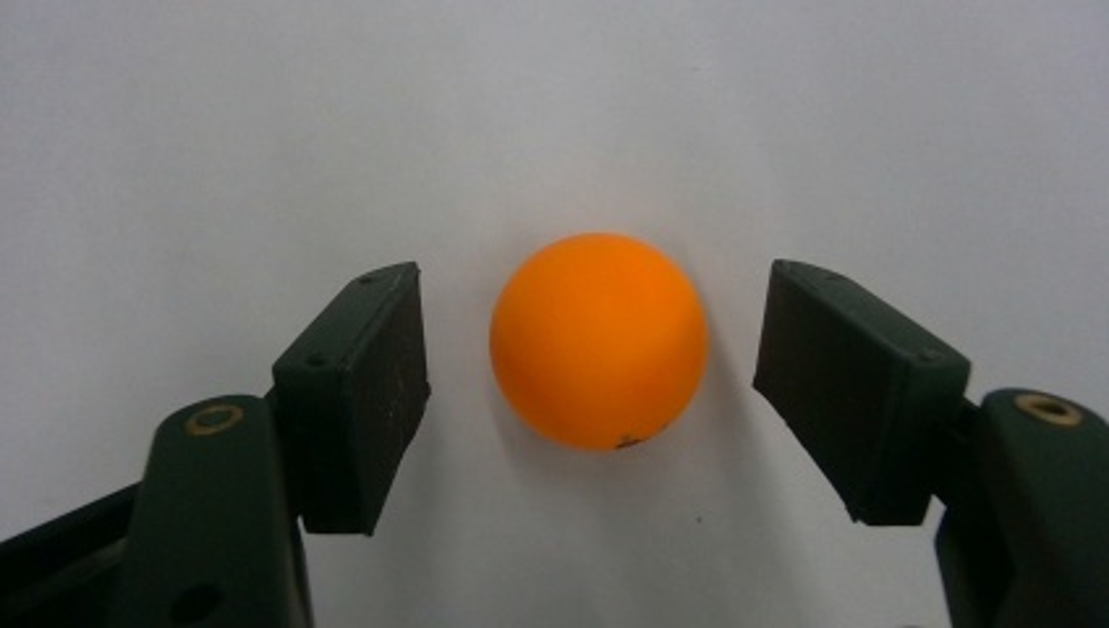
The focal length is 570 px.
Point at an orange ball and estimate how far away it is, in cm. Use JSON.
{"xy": [597, 331], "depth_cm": 9.3}
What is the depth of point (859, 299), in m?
0.083
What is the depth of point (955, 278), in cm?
12.8
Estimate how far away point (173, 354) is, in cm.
12.9
